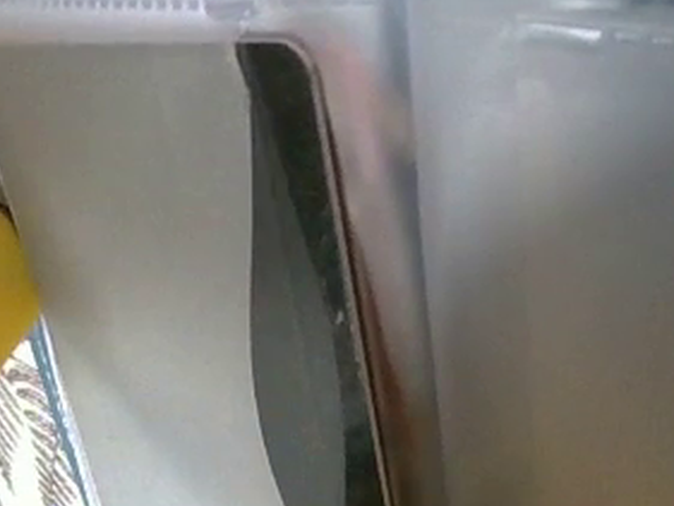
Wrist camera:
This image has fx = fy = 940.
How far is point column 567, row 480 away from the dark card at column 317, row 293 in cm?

2.5 cm

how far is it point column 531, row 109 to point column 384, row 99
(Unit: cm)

1.2 cm

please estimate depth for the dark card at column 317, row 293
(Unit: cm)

8.0 cm

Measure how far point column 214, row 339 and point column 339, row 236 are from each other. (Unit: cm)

2.5 cm

